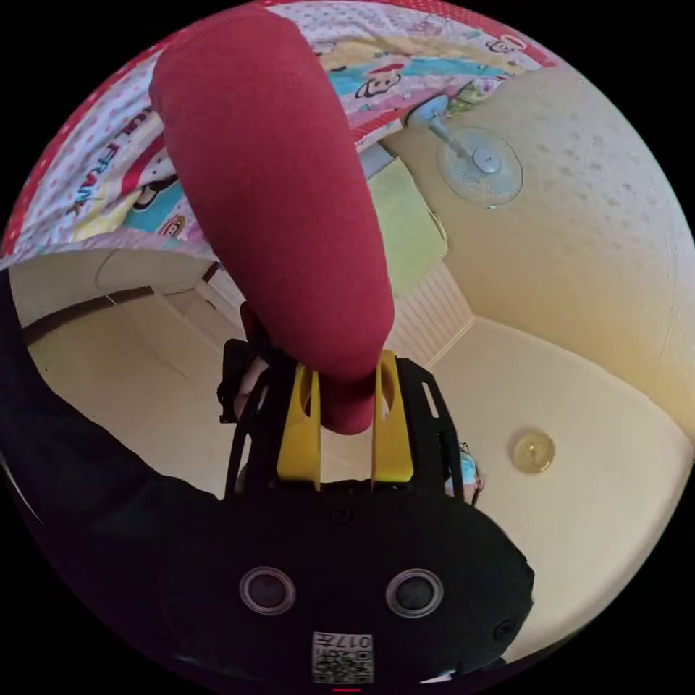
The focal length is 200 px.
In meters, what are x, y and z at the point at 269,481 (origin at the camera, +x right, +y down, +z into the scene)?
(-0.027, 0.042, 0.058)

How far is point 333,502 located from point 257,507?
2.2cm

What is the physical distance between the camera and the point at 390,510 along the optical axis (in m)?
0.046

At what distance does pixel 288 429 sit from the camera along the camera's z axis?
2.94 inches

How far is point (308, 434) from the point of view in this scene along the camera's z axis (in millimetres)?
74

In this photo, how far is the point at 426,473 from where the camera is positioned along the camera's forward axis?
0.061 metres

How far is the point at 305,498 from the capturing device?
1.94 inches

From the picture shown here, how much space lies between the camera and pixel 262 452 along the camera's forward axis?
2.62 inches

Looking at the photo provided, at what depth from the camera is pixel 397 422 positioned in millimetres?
79

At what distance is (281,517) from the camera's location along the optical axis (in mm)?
44

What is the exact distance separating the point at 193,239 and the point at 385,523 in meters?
0.620

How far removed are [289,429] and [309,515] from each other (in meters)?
0.035

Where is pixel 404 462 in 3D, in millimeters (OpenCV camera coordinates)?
(19, 38, 65)

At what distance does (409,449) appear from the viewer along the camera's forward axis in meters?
0.070

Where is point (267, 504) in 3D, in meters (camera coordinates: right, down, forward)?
(-0.024, 0.043, 0.047)

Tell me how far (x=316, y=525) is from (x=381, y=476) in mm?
28
